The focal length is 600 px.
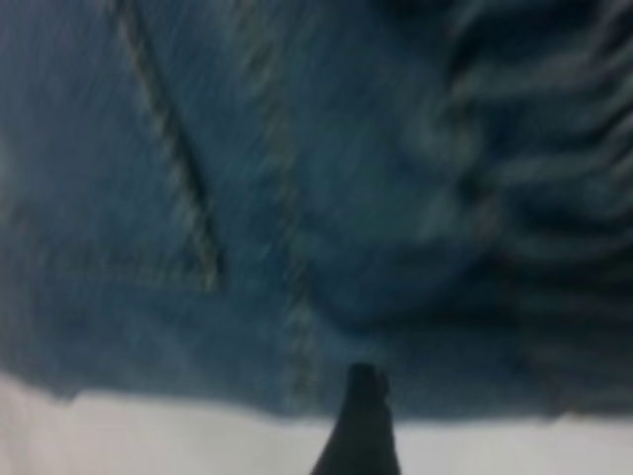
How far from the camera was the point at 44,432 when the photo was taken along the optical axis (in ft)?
1.485

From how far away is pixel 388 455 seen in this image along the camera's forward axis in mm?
90

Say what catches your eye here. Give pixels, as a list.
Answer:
- ruffled waistband (534, 178)

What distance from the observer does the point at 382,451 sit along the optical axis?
91mm

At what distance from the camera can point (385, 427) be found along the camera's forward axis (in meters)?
0.099

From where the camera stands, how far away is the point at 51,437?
0.448 metres
